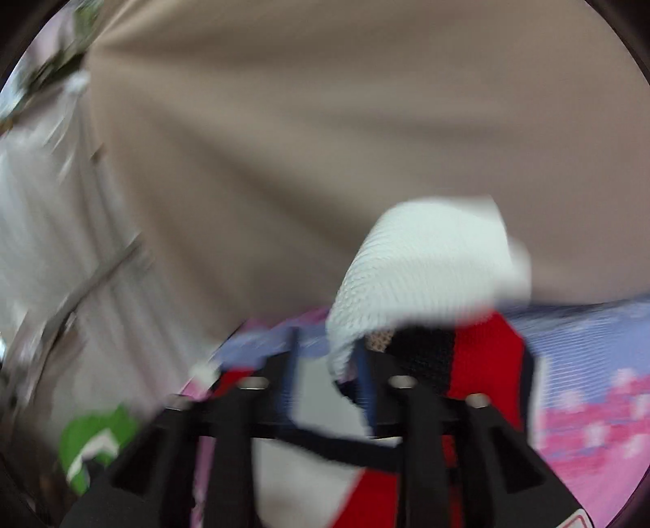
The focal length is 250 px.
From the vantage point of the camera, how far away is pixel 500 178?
0.265 metres

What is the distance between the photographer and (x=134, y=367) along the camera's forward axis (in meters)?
0.577

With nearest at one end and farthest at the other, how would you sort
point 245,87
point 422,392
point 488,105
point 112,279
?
point 422,392
point 488,105
point 245,87
point 112,279

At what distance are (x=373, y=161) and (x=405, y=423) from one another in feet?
1.062

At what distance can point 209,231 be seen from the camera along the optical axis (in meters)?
0.540

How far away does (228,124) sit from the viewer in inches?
13.78

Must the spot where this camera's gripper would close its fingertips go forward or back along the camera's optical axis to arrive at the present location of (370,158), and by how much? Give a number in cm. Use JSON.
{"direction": "forward", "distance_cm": 18.5}

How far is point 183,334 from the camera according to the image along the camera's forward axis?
2.424 ft

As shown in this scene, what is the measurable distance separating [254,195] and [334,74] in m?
0.260

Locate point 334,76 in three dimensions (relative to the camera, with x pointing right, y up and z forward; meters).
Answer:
(0.011, 0.253, 0.249)

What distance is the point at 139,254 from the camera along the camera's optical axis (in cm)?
64.0

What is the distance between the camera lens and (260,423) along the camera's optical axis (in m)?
0.068

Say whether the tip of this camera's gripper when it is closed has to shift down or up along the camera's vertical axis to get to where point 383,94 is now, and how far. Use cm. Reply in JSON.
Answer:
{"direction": "up", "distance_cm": 25.4}

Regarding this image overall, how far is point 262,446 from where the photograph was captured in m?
0.363

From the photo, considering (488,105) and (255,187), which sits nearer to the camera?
(488,105)

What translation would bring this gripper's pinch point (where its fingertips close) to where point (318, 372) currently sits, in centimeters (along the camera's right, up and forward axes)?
(-1.5, -15.7, 33.5)

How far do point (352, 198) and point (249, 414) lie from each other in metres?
0.347

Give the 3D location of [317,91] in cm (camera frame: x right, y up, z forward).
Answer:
(-1.1, 24.3, 27.2)

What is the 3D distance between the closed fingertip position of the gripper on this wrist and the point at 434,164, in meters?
0.280

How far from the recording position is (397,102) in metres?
0.245

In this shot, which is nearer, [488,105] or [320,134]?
[488,105]

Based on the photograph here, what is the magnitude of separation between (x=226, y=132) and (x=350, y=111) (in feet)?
0.734

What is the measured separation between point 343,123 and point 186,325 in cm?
77.5

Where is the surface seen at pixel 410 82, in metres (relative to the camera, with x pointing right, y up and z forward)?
(0.100, 0.225, 0.220)

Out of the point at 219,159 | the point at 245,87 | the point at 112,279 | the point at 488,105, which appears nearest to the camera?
the point at 488,105

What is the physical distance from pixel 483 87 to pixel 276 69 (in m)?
0.278
